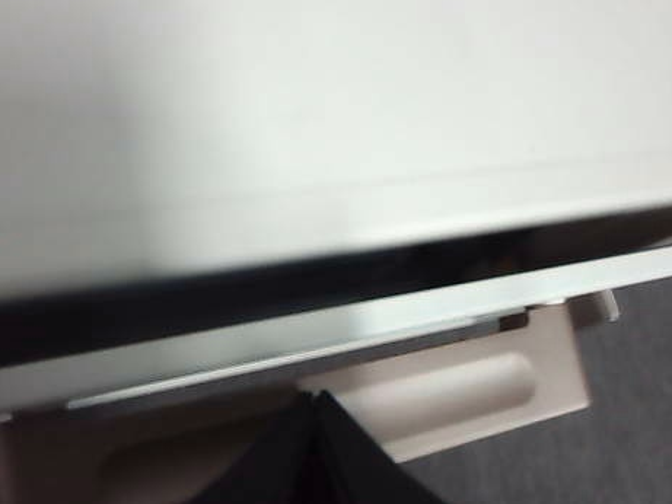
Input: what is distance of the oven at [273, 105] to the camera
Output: around 12.7 centimeters
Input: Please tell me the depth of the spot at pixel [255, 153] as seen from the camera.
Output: around 12.4 centimeters
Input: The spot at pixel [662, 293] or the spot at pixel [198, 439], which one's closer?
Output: the spot at pixel [198, 439]
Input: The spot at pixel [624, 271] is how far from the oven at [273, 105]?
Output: around 7.9 centimeters
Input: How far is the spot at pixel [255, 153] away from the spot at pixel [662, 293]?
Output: around 38.3 centimeters
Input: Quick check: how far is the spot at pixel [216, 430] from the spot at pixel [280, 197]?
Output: around 5.3 centimeters
